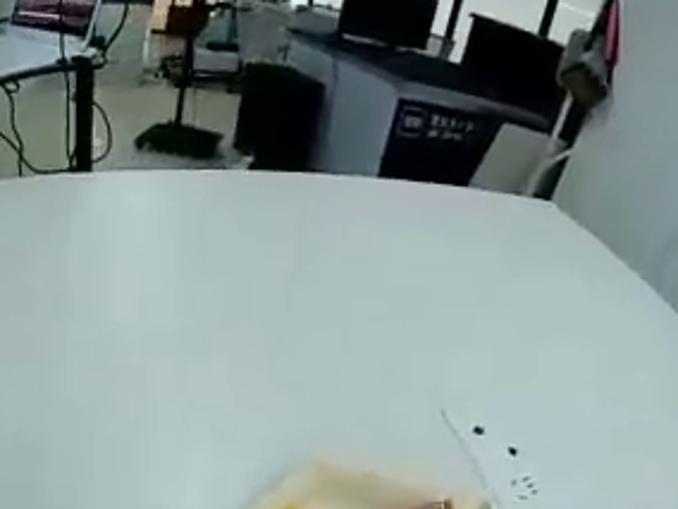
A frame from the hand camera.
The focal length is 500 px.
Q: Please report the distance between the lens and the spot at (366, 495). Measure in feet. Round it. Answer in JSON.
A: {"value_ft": 1}
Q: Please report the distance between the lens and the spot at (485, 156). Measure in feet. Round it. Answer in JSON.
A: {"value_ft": 8}
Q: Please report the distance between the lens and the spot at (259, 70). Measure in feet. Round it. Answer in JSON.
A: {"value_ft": 8}
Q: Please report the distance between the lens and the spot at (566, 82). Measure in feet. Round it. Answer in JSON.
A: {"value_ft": 7}
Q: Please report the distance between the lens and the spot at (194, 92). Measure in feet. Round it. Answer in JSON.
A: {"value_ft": 12}
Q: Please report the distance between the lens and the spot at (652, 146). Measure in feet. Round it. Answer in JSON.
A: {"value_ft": 7}
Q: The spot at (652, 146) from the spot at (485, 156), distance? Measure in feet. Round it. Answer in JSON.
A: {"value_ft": 3}
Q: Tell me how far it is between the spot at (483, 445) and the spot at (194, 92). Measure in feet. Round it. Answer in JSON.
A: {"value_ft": 12}
